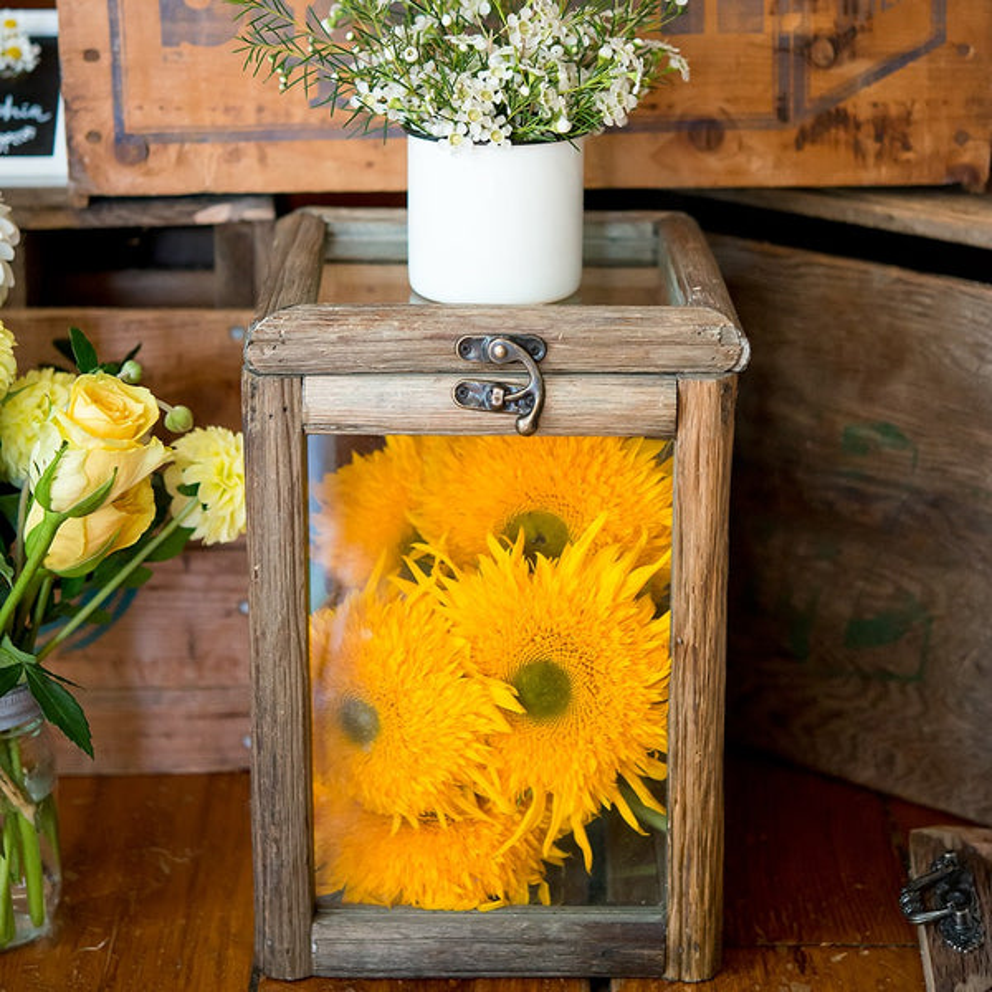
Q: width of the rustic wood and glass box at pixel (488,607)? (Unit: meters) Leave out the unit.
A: 0.217
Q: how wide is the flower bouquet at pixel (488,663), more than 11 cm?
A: yep
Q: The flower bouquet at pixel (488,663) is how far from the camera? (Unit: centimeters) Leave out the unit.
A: 109.3
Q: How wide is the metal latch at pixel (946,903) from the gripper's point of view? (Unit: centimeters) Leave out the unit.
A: 4.4
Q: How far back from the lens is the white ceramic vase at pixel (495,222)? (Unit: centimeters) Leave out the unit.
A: 108.6
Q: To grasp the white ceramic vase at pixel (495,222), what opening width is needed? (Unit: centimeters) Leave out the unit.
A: 8.0
